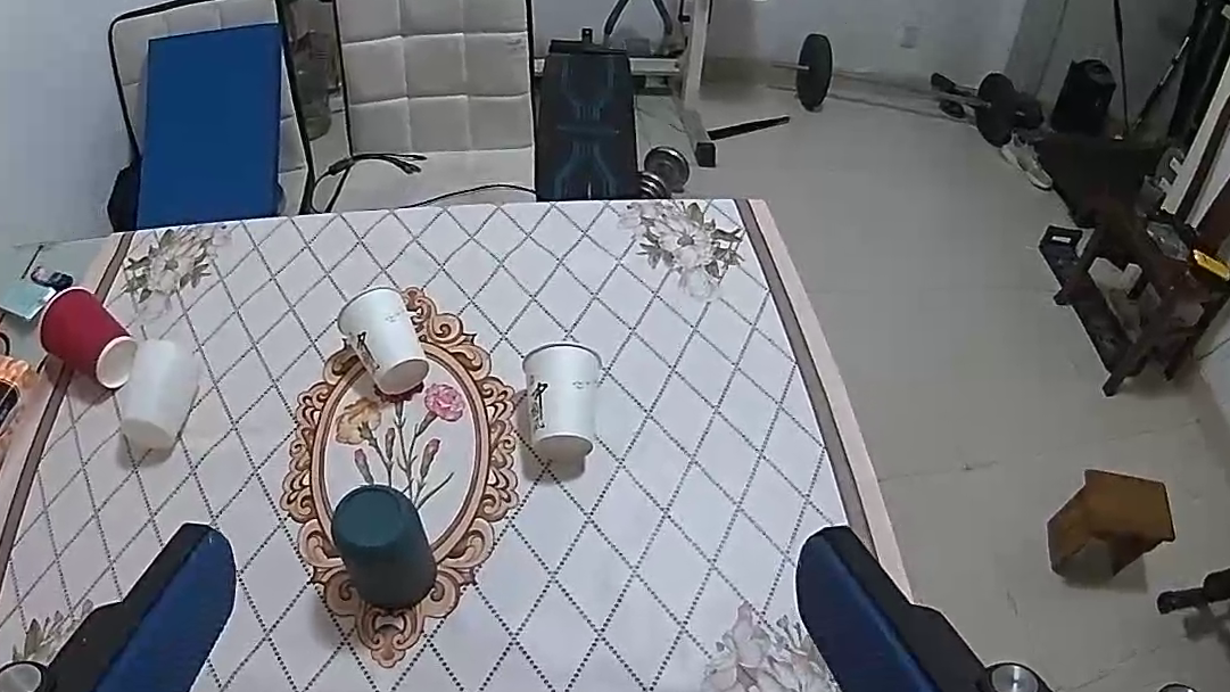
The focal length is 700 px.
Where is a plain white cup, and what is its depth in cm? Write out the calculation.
Pixel: (376, 322)
Endpoints: (363, 294), (403, 393)
Apparent size = sqrt((403 - 363)**2 + (393 - 294)**2) = 107 px
True size ~ 10.5 cm
Depth = focal length * true size / apparent size = 700 * 10.5 / 107 = 68.7 cm
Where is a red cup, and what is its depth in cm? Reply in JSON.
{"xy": [77, 332], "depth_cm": 66.7}
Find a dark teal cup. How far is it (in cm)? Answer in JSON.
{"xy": [381, 543], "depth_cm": 47.3}
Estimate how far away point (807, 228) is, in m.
2.000
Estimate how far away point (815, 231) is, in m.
1.990
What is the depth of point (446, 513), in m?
0.604
